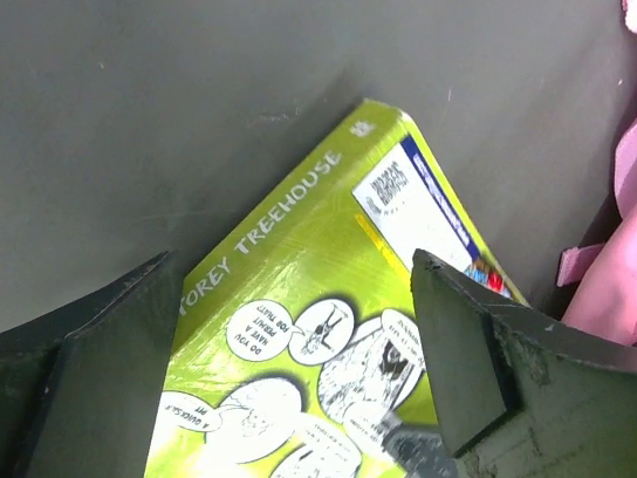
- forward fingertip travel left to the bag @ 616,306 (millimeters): 26
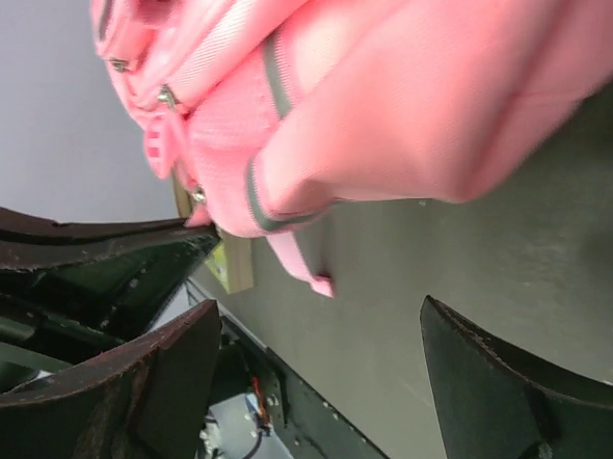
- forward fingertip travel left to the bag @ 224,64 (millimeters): 73
